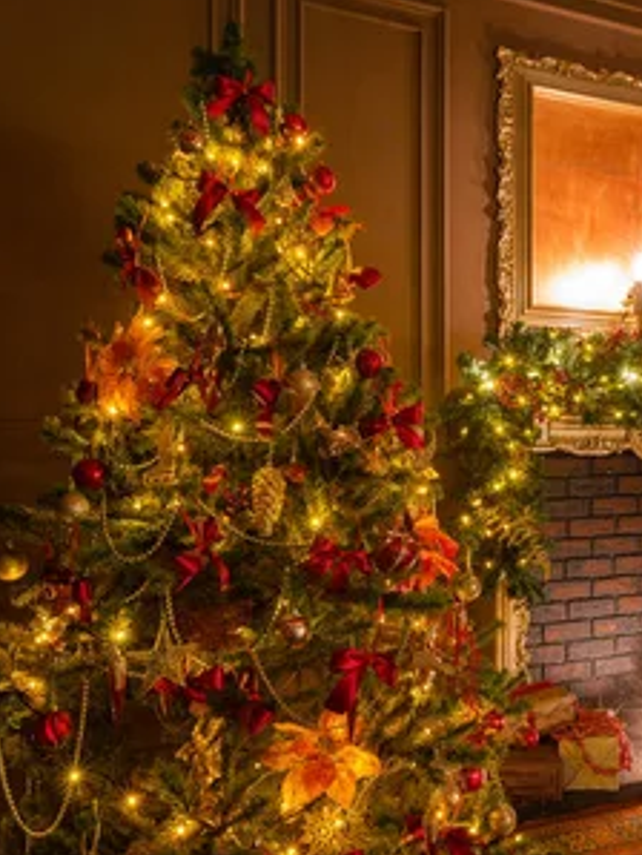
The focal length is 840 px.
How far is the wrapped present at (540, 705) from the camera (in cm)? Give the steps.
Edges: (511, 706), (578, 706)
Physical size ≈ 24.5 cm
Size in pixels = 578 − 511 = 67 px
Distance = focal length × physical size / size in pixels = 840 × 24.5 / 67 = 307.2 cm
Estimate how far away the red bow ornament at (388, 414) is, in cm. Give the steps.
Edges: (358, 422), (426, 422)
Physical size ≈ 15.9 cm
Size in pixels = 426 − 358 = 68 px
Distance = focal length × physical size / size in pixels = 840 × 15.9 / 68 = 196.4 cm
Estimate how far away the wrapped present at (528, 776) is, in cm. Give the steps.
Edges: (500, 773), (563, 773)
Physical size ≈ 21.0 cm
Size in pixels = 563 − 500 = 63 px
Distance = focal length × physical size / size in pixels = 840 × 21.0 / 63 = 280.0 cm
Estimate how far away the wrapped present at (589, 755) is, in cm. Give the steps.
Edges: (593, 708), (593, 792)
Physical size ≈ 29.4 cm
Size in pixels = 792 − 708 = 84 px
Distance = focal length × physical size / size in pixels = 840 × 29.4 / 84 = 294.0 cm
